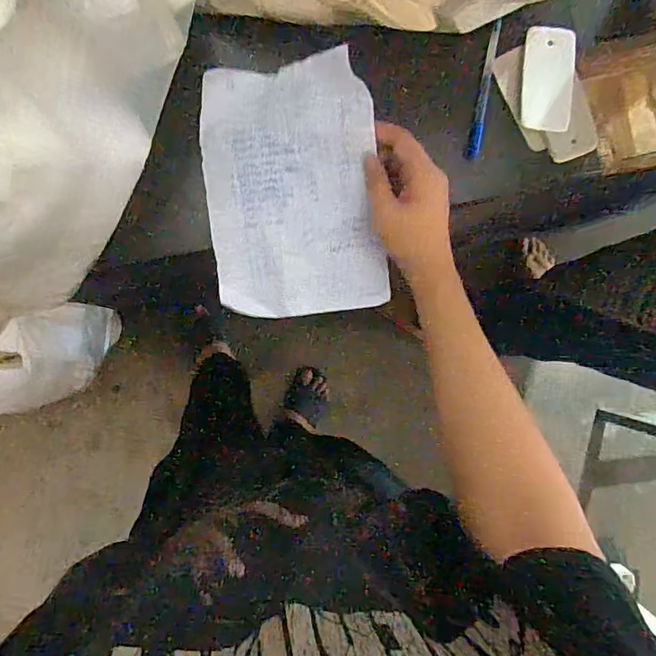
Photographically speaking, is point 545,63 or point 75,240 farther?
point 545,63

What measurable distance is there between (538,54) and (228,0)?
308mm

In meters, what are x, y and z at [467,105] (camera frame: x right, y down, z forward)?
(0.140, -0.222, 0.499)

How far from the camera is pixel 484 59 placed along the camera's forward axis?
1.649 ft

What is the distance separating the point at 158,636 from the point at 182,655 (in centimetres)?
1.8

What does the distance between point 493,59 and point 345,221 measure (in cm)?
22.9

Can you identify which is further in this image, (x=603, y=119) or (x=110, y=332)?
(x=110, y=332)

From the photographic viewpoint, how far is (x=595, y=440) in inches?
57.68

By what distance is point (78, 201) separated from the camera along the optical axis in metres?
0.347

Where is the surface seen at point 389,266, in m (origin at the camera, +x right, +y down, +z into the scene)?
(0.058, -0.058, 0.472)

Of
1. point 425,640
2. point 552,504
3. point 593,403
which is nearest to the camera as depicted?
point 425,640

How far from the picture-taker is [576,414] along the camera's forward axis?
57.47 inches

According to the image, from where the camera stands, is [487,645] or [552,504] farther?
[552,504]

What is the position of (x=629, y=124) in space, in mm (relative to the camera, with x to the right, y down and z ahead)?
(318, -215, 529)

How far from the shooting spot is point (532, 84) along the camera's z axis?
1.662 feet

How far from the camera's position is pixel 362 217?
0.468m

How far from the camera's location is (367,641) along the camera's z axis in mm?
258

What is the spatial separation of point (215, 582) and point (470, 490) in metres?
0.193

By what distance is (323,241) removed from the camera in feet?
1.553

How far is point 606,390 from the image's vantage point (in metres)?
1.388

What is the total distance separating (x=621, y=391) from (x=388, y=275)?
1.183 metres

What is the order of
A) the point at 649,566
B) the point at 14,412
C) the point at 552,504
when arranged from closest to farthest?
1. the point at 552,504
2. the point at 14,412
3. the point at 649,566

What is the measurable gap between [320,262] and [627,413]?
1.262 metres
